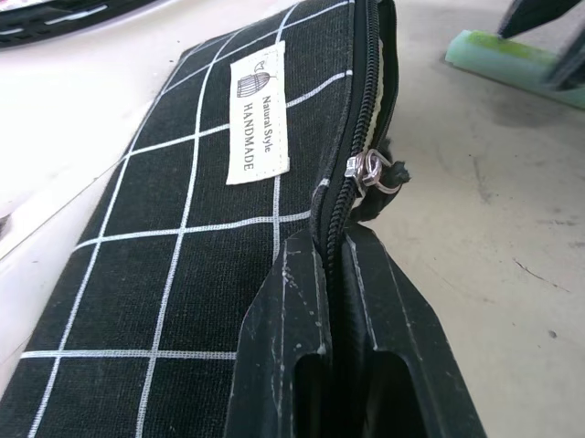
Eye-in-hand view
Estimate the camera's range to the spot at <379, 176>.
0.09 metres

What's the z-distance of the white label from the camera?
0.14 metres

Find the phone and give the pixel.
I don't see any phone in this image.

